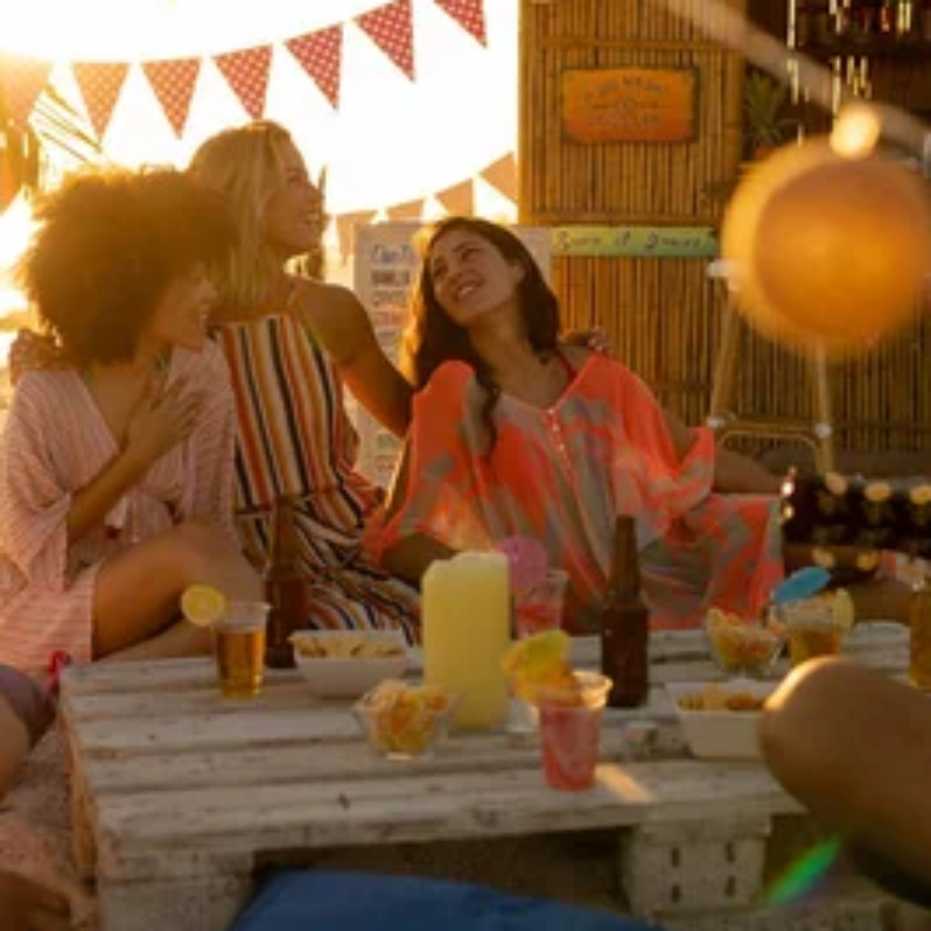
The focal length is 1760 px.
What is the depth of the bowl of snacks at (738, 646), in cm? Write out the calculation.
Edges: (707, 642), (782, 642)
True size ≈ 12.8 cm
Size in the image = 782 - 707 = 75 px
Depth = focal length × true size / size in the image = 1760 × 12.8 / 75 = 300.4 cm
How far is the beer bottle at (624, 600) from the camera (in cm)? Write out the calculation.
Edges: (624, 514), (622, 709)
True size ≈ 32.6 cm
Size in the image = √((624 - 622)² + (709 - 514)²) = 195 px
Depth = focal length × true size / size in the image = 1760 × 32.6 / 195 = 294.2 cm
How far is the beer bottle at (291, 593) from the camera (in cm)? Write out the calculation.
Edges: (284, 496), (289, 667)
True size ≈ 31.6 cm
Size in the image = √((289 - 284)² + (667 - 496)²) = 171 px
Depth = focal length × true size / size in the image = 1760 × 31.6 / 171 = 325.2 cm
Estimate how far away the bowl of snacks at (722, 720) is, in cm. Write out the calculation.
Edges: (675, 699), (766, 699)
True size ≈ 14.1 cm
Size in the image = 766 - 675 = 91 px
Depth = focal length × true size / size in the image = 1760 × 14.1 / 91 = 272.7 cm
